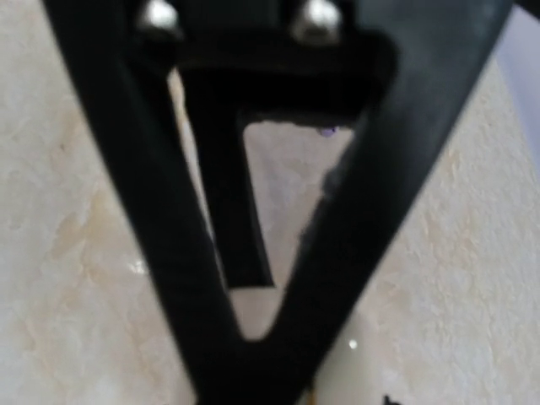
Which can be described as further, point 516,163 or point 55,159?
point 516,163

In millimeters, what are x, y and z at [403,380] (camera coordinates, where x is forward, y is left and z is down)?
(326, -112, 144)

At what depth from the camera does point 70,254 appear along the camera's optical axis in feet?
0.77

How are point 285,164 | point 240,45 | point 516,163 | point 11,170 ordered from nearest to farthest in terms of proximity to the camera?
point 240,45
point 11,170
point 285,164
point 516,163

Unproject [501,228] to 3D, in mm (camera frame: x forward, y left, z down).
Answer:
(462, -274, 30)

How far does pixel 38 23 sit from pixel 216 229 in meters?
0.25

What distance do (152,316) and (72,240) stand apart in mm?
65

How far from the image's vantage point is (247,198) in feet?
0.36

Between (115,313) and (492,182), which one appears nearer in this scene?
(115,313)

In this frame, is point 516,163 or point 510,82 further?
point 510,82

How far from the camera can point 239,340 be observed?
0.07 m

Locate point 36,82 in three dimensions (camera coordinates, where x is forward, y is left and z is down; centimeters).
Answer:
(25.3, 14.8, -7.8)

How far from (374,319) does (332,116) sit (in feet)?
0.85

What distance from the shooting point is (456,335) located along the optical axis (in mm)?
372

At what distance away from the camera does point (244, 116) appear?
0.11m

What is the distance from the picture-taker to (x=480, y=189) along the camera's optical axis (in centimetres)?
46.1

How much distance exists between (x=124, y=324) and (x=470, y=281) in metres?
0.33

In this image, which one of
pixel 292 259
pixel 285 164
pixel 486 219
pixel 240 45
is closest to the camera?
pixel 240 45

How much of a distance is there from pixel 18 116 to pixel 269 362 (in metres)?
0.25

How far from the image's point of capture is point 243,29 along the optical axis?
5.6cm

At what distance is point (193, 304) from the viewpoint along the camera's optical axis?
0.06 meters

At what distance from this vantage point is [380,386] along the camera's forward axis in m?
0.31

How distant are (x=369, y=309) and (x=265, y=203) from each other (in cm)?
11.8
